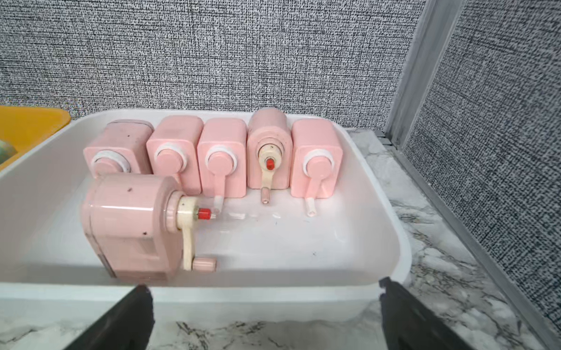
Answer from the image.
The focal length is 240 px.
Kindly provide the distance between the pink pencil sharpeners seen at (222, 154) and the spot at (49, 33).
17.4 inches
Estimate the distance between the camera and the spot at (262, 188).
11.3 inches
The pink pencil sharpeners seen at (222, 154) are how far from the camera?
9.9 inches
What's the distance between the spot at (337, 162) and the spot at (262, 188)?
3.7 inches
Please tell me the depth of the spot at (337, 162) as seen from the camera.
10.7 inches
What's the distance from my viewpoint to the spot at (182, 215)?
7.2 inches
